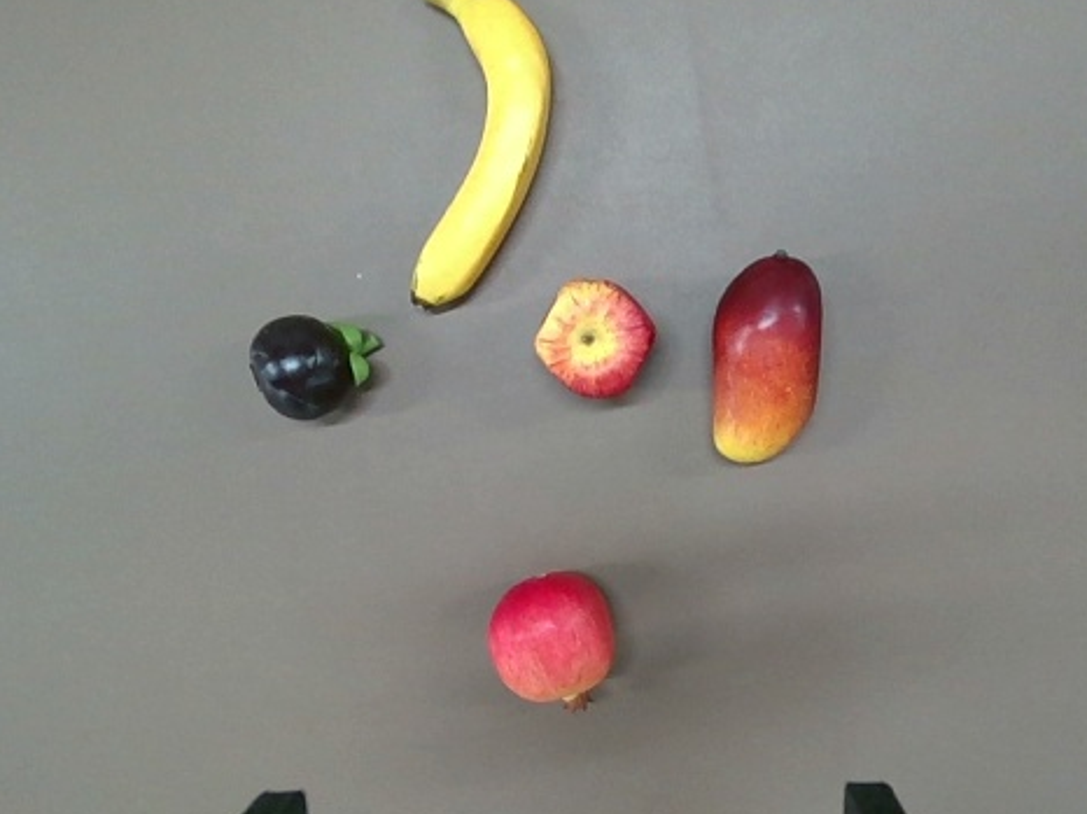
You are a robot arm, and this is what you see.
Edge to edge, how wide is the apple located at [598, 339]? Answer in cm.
~5.8cm.
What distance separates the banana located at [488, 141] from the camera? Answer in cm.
~50.8cm.
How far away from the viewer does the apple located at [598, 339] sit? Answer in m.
~0.504m.
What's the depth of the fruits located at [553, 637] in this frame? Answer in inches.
~21.0in.
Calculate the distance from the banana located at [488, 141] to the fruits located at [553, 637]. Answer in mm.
~287mm.
